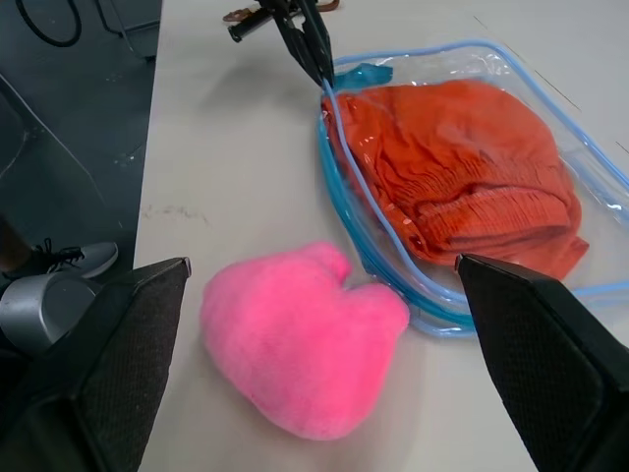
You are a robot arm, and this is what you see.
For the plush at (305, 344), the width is 3.8 inches.
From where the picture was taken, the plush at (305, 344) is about 6.7 inches away.
